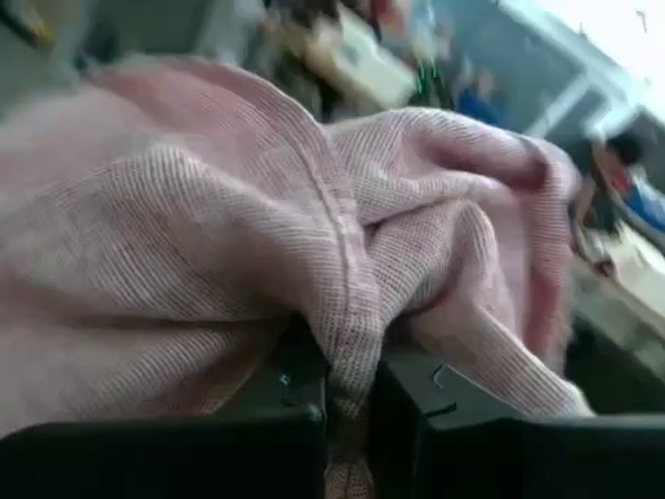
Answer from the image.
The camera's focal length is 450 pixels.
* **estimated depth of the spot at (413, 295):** 3.9 inches.
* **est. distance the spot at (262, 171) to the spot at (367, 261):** 1.2 inches.
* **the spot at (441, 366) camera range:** 3.0 inches.
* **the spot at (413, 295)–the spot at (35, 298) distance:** 3.2 inches.
